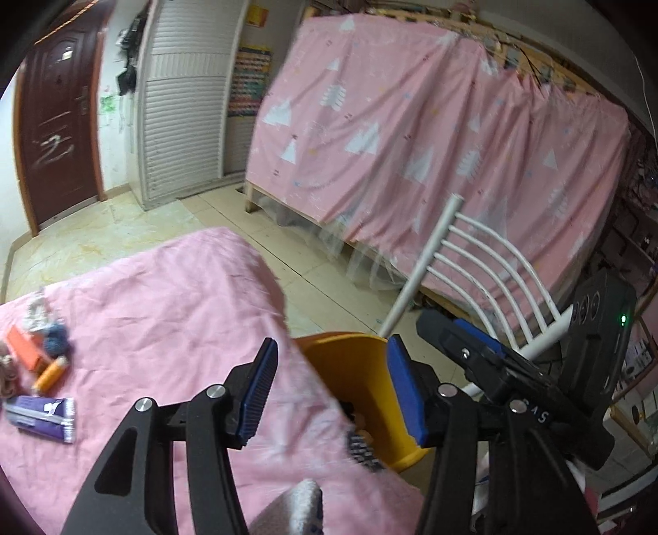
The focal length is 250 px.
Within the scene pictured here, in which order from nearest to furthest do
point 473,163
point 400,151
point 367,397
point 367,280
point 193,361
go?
point 193,361 → point 367,397 → point 473,163 → point 400,151 → point 367,280

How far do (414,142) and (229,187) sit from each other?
1676 mm

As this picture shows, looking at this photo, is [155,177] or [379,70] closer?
[379,70]

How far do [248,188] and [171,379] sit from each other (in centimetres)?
175.7

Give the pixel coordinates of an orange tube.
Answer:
(49, 374)

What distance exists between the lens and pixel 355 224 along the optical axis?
1301mm

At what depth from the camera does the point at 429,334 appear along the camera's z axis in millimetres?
145

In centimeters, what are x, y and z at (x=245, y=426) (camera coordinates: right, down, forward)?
(-2.7, 4.6, 6.7)

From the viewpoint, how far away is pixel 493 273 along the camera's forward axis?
1.428ft

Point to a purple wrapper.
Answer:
(41, 415)

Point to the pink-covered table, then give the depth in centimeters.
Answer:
(156, 312), 21.2 centimeters

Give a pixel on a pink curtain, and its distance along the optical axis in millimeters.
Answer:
(432, 136), 1017 millimeters

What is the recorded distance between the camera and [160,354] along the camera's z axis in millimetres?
186

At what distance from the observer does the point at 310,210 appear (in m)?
1.436

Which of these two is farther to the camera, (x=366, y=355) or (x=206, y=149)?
(x=206, y=149)

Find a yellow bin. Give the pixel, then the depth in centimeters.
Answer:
[362,370], 45.6 centimeters

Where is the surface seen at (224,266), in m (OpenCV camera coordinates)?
(-0.122, -0.016, 0.272)

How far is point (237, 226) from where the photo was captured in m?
1.663

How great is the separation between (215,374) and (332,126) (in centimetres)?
137.9

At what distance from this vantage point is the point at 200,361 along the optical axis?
7.64 inches

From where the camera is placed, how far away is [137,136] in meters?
1.159

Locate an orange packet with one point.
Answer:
(24, 350)

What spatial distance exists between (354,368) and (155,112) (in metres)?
1.969
